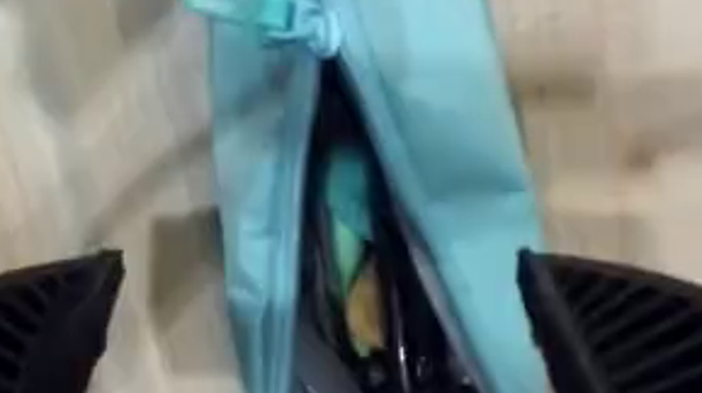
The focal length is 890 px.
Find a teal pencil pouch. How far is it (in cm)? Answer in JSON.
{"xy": [428, 163], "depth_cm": 24.7}
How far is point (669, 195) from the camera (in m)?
0.322
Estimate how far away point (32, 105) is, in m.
0.343
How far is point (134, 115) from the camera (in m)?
0.339
